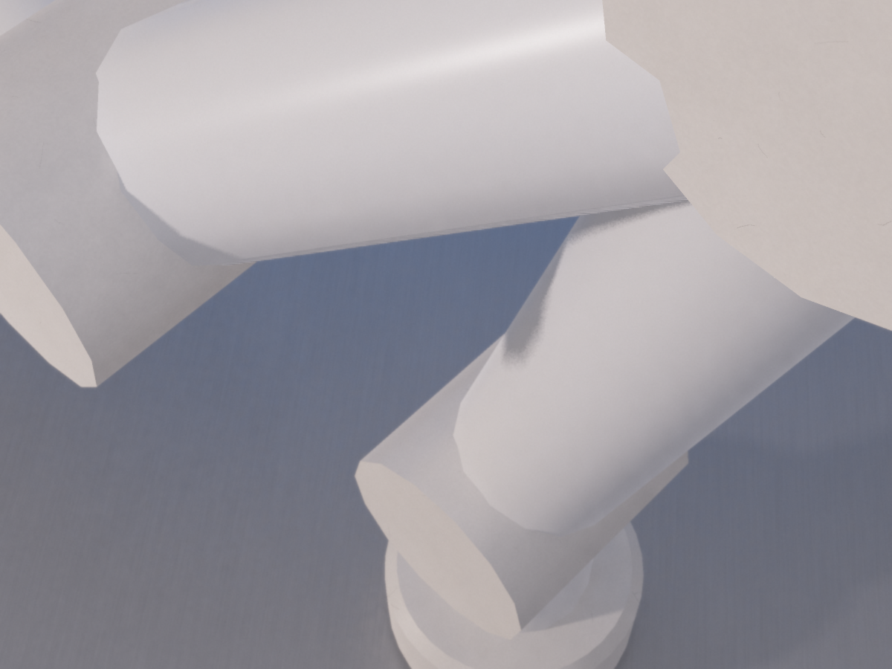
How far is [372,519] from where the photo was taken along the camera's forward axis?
501 millimetres

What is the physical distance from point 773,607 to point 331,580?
0.15 m

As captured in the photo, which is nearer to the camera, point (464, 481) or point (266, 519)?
point (464, 481)

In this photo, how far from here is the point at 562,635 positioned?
44.2 centimetres

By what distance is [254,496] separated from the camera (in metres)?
0.51

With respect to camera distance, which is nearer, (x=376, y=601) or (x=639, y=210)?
(x=639, y=210)

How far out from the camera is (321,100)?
213mm

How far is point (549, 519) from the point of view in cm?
35.2

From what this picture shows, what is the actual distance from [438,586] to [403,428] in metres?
0.05

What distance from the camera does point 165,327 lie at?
27.2 cm

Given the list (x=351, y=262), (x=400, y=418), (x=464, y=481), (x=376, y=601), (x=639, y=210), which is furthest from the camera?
(x=351, y=262)

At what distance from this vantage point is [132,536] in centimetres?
49.8

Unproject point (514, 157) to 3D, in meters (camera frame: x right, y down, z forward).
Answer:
(0.010, -0.025, 0.199)

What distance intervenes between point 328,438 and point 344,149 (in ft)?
1.02

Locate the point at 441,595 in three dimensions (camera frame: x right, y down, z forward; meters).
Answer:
(-0.001, 0.075, 0.410)

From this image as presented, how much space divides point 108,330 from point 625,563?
0.798ft

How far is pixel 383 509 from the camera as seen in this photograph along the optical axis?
397mm

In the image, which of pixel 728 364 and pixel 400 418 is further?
pixel 400 418

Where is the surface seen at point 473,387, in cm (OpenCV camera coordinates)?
(0.7, 1.3, 35.9)

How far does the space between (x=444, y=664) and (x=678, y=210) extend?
0.846 ft

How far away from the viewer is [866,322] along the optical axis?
54.2cm

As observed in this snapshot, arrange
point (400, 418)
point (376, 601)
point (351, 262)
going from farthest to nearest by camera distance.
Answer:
point (351, 262) > point (400, 418) > point (376, 601)

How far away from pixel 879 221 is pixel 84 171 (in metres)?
0.14
